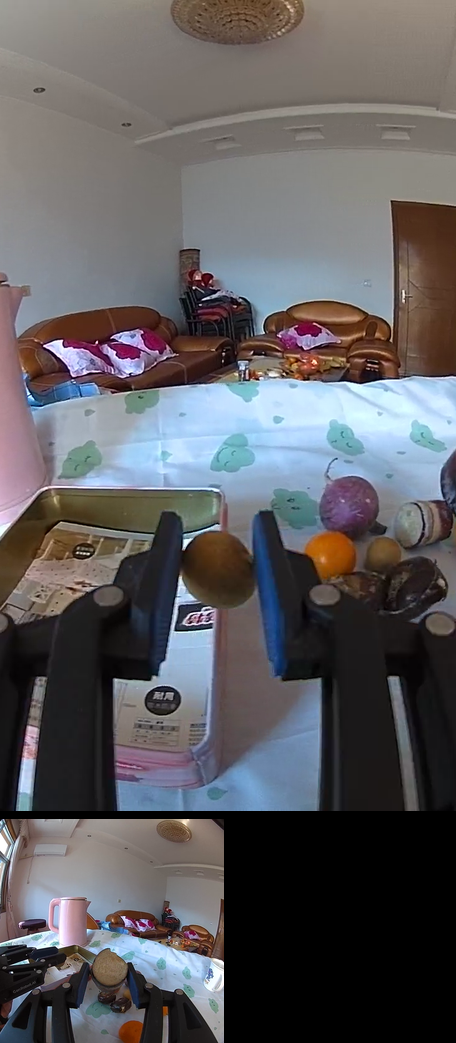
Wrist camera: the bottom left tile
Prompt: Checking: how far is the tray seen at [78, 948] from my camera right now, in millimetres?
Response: around 385 millimetres

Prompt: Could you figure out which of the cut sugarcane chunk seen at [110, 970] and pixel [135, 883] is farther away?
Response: pixel [135, 883]

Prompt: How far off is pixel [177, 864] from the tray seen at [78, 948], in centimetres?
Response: around 419.8 centimetres

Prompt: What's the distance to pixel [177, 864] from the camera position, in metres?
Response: around 2.698 metres

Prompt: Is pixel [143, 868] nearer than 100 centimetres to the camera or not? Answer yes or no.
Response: no

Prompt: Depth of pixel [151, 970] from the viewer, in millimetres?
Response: around 332 millimetres

